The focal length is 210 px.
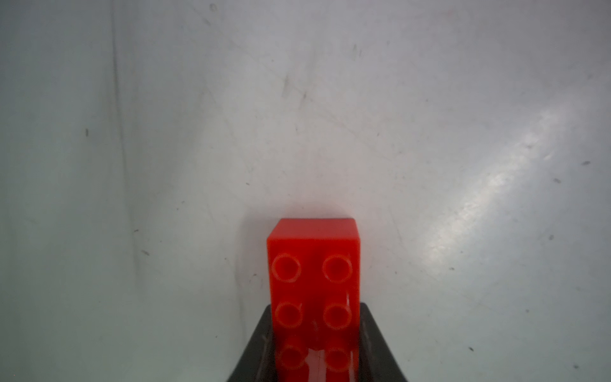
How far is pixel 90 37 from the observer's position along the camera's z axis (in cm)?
7.8

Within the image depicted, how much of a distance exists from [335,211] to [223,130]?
0.05 metres

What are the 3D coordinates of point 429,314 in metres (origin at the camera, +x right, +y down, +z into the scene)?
(0.047, 0.048, 0.090)

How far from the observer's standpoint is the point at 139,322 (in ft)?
0.33

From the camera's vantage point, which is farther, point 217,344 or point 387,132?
point 217,344

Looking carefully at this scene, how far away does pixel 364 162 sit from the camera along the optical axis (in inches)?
3.13

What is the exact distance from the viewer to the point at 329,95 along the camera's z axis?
76 millimetres

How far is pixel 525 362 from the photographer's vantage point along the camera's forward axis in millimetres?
93

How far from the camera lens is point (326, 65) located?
0.07 m

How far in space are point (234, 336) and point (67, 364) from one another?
0.09m

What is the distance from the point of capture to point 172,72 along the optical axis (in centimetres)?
7.8

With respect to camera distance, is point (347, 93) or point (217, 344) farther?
point (217, 344)

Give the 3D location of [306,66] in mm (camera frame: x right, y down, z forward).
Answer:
(-3, -41, 75)

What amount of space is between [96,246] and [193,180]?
0.182ft

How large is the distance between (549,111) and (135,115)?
0.15m

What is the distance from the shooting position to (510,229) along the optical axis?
0.08 metres
